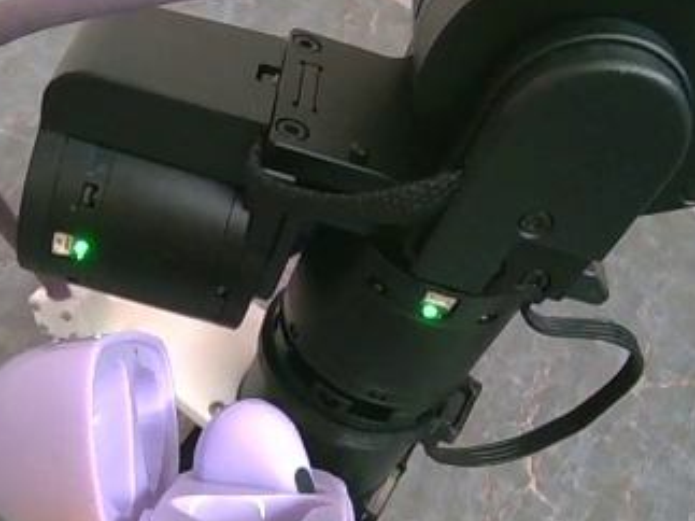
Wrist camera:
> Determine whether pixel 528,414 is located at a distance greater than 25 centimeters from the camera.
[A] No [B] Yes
B
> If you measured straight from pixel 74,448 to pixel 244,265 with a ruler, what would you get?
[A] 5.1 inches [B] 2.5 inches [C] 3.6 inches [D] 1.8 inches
A
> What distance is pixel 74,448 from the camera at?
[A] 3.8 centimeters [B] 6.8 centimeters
B
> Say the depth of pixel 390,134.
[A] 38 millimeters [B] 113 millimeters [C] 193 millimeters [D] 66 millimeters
C
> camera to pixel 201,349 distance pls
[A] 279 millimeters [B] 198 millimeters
A
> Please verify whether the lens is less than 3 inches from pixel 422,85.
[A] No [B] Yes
A
